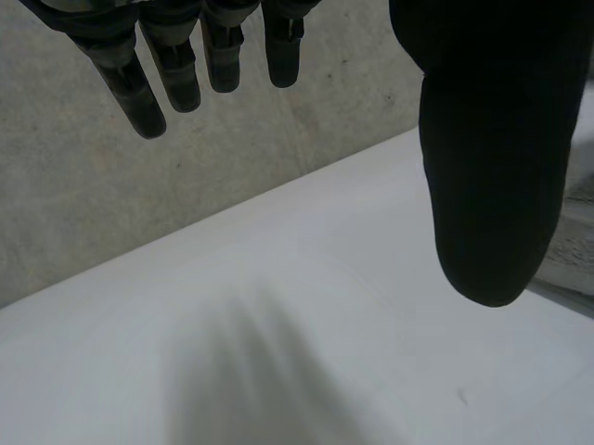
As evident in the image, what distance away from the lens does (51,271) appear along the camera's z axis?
56.1cm

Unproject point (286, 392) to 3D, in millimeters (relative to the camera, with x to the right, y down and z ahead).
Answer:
(-10, 150, 326)

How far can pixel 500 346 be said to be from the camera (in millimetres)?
328

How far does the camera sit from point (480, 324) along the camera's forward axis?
0.35 metres

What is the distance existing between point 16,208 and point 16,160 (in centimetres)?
6.8

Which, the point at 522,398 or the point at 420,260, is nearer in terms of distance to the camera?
the point at 522,398

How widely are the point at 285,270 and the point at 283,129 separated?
291 mm

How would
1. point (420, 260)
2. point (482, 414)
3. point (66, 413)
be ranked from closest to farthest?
point (482, 414), point (66, 413), point (420, 260)

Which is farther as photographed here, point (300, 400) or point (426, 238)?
point (426, 238)

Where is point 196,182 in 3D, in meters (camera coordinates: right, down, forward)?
(-0.171, -0.073, 0.615)

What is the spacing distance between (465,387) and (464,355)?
32 mm

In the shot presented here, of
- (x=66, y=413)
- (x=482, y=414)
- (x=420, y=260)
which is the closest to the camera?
(x=482, y=414)

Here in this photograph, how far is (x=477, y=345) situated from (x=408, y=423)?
10.2 centimetres

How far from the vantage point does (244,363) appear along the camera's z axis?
360 millimetres

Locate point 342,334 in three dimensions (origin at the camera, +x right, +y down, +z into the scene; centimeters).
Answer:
(4.5, 11.1, 37.0)

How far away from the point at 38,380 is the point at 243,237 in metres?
0.30

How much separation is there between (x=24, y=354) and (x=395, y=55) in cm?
75.3

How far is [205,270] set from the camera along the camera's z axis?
50.3 centimetres

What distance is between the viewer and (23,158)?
514 millimetres

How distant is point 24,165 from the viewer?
51.6 cm

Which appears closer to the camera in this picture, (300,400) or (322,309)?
(300,400)

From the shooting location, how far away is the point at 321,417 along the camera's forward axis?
0.984 feet

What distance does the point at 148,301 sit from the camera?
468mm
